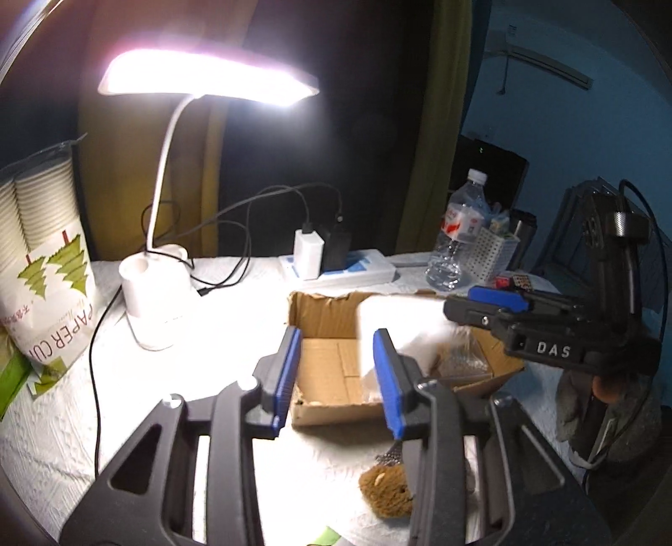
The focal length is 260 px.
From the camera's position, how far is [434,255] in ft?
1.44

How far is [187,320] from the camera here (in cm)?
26.4

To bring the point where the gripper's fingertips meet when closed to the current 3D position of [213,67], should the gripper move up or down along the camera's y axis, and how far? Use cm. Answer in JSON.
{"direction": "up", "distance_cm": 14.0}

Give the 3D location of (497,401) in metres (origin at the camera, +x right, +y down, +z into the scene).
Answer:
(0.052, 0.041, 0.061)

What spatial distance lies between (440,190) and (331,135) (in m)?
0.59

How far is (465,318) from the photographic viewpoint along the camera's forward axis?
164mm

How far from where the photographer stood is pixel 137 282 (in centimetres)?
21.8

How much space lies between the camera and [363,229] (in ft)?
3.20

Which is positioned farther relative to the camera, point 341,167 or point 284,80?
point 341,167

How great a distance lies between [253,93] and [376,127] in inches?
29.40

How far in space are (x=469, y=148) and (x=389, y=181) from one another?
1.03m

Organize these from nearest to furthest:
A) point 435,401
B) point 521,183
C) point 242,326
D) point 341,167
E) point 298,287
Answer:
point 435,401 < point 242,326 < point 298,287 < point 341,167 < point 521,183

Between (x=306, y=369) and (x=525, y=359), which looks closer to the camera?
(x=525, y=359)

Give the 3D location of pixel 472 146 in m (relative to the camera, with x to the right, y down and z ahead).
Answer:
(0.964, -0.868, 1.452)

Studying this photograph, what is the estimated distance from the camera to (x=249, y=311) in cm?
31.5

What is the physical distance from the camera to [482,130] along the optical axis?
1.61 m

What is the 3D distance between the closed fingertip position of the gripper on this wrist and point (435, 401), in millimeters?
72

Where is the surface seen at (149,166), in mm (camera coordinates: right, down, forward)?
(-284, -161, 298)

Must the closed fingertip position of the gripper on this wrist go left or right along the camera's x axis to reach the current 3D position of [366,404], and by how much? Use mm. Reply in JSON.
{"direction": "right", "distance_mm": 24}

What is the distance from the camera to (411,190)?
95.5 cm

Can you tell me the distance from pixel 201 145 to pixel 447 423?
47.9 cm

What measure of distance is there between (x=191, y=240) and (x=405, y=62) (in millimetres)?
917

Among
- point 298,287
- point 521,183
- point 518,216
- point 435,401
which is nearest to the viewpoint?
point 435,401

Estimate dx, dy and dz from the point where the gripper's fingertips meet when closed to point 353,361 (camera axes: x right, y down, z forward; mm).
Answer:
(23, 67, 148)

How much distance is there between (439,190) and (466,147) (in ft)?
2.44

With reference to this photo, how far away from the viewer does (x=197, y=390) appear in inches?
8.06

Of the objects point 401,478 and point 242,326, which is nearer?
point 401,478
